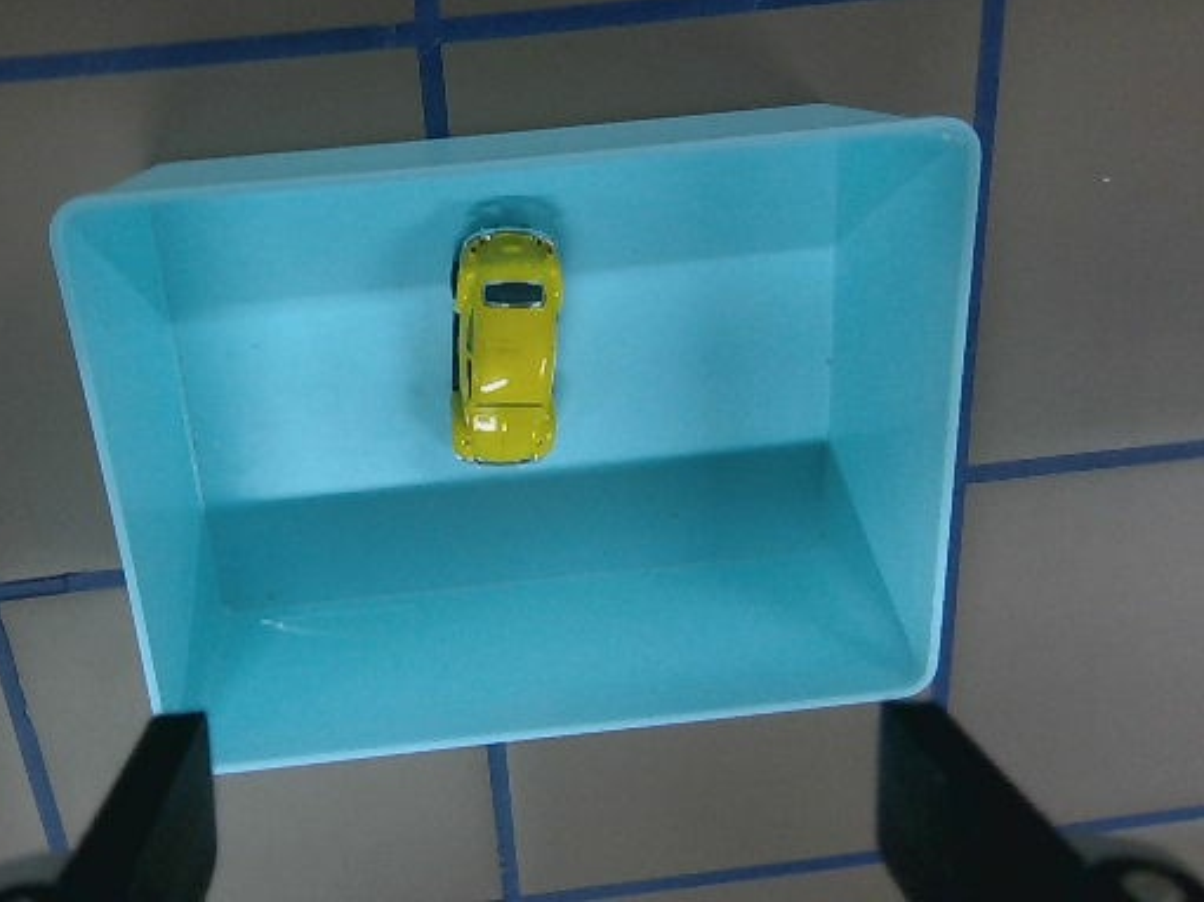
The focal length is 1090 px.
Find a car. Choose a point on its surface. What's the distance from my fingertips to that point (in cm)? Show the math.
Where the fingertips would meet: at (540, 739), depth ~ 16.0 cm
Car: at (507, 272), depth ~ 45.9 cm
Ahead = object depth - fingertip depth = 45.9 - 16.0 = 29.9 cm
Right of the fingertips ~ 0.7 cm
Down from the fingertips ~ -8.4 cm
Distance = sqrt(ahead**2 + right**2 + down**2) = sqrt(29.9**2 + 0.7**2 + (-8.4)**2) = 31.1 cm
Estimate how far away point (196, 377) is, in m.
0.495
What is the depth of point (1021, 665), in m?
0.578
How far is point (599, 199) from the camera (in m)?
0.478
